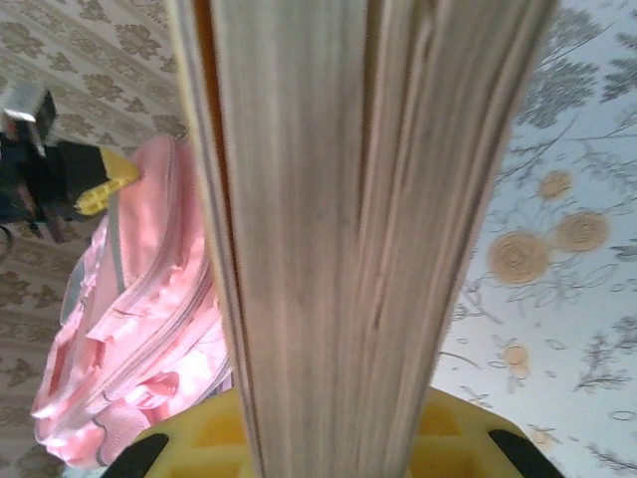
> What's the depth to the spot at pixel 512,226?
Around 0.274 meters.
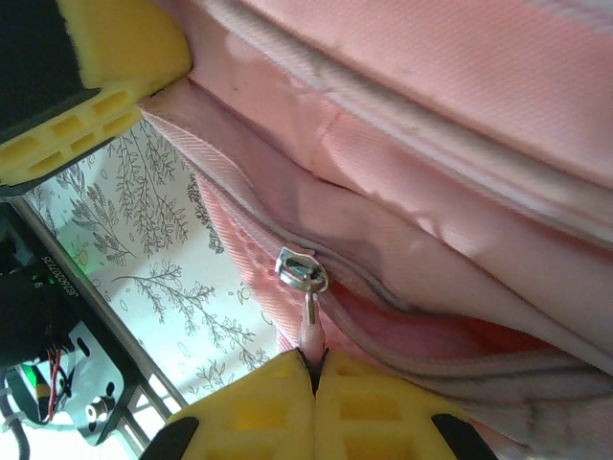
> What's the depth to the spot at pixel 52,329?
Around 0.249 meters.
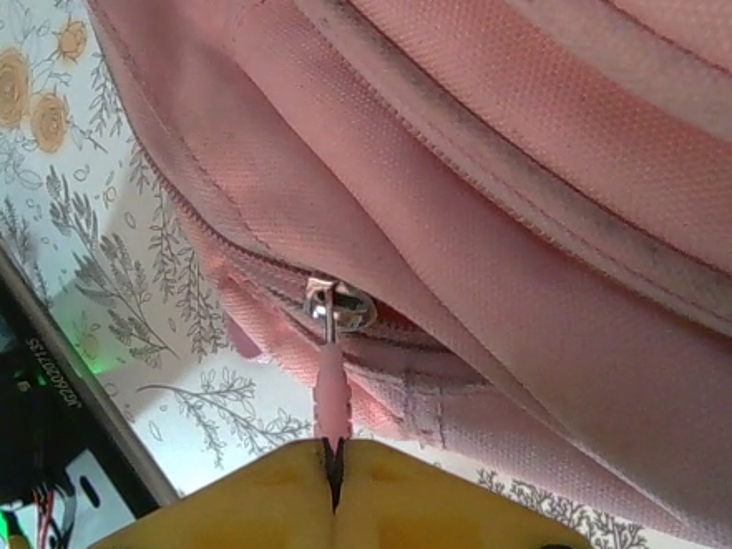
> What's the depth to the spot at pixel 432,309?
Around 0.099 meters.
